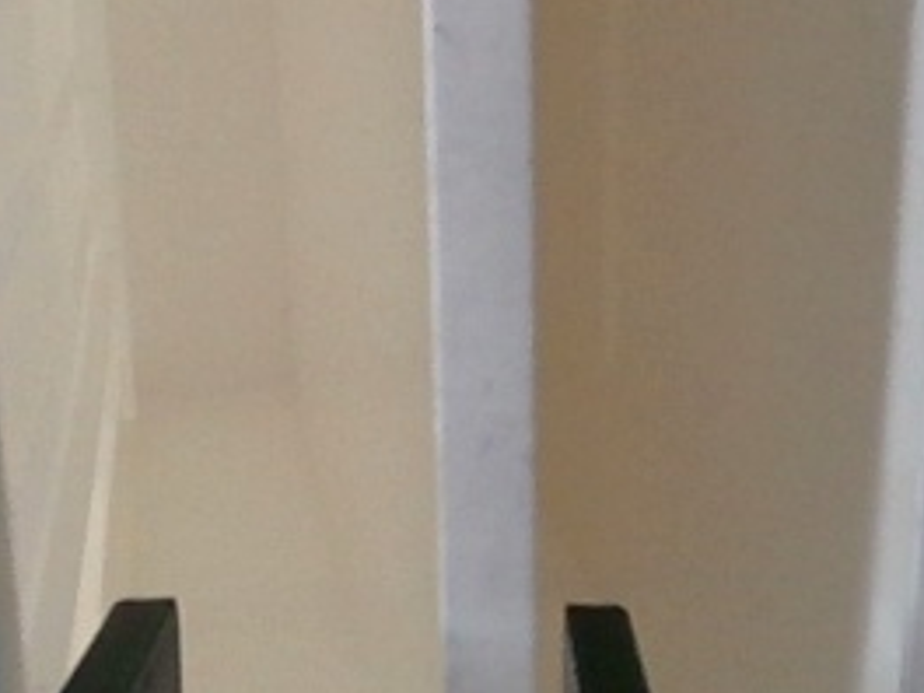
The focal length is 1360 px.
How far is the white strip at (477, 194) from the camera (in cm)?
14.2
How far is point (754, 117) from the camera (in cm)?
24.5
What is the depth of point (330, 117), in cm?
47.7
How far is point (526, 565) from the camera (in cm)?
15.7
